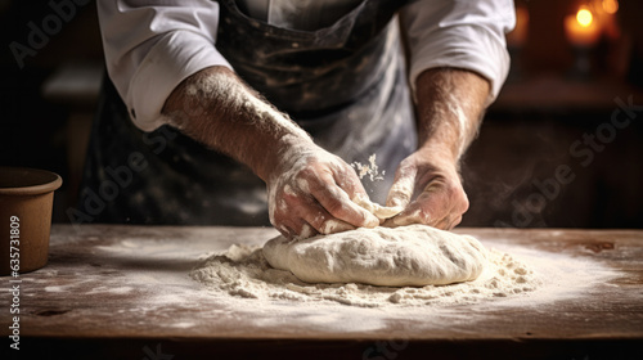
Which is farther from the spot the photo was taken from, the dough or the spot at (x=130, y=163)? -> the spot at (x=130, y=163)
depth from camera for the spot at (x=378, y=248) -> roughly 1.32 m
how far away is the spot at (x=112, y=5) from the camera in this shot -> roughly 1.57 m
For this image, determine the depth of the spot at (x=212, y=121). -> roughly 1.50 m
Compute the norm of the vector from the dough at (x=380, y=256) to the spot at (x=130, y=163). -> roughly 0.59 m
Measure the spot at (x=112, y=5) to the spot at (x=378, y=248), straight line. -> roughly 0.56 m
